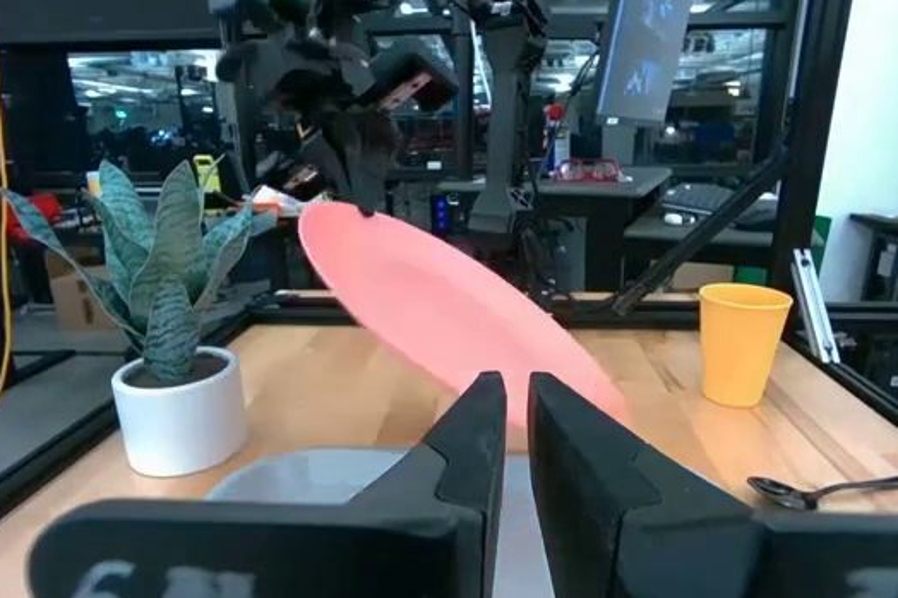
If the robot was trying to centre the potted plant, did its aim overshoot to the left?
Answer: No.
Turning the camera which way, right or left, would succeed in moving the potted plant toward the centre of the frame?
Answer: Left.
